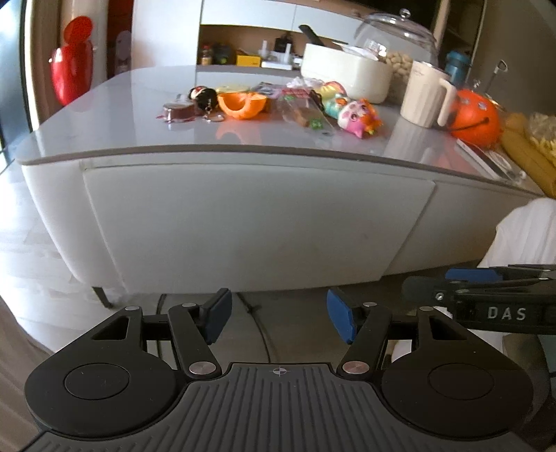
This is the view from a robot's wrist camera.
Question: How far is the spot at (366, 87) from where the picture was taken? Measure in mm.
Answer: 469 millimetres

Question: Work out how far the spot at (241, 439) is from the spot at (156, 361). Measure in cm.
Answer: 3.4 centimetres

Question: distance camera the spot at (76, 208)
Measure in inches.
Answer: 9.4 inches

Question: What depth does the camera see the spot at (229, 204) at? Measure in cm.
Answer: 28.1 centimetres

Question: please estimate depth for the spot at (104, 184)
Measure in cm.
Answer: 22.9 centimetres

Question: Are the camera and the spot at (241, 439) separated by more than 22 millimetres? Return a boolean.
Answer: True

